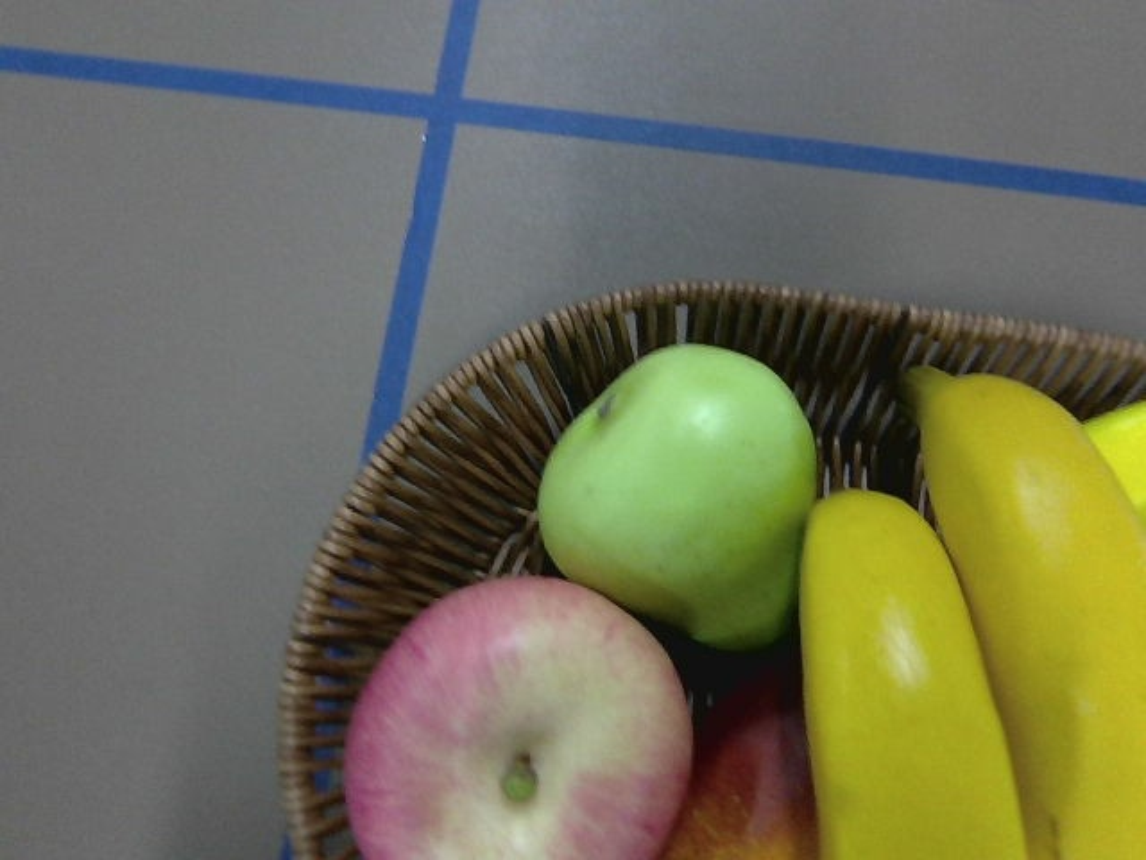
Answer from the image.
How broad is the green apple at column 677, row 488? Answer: roughly 7 centimetres
